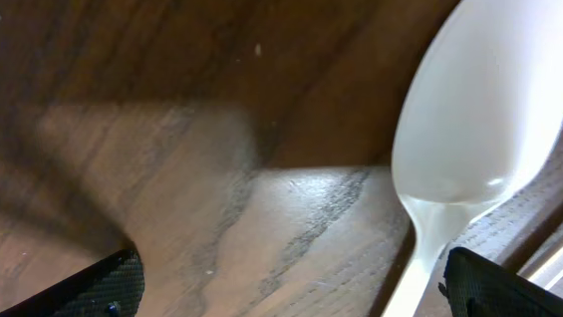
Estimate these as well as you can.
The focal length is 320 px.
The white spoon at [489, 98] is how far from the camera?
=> 7 centimetres
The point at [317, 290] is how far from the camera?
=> 10 centimetres
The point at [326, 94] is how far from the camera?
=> 7 centimetres
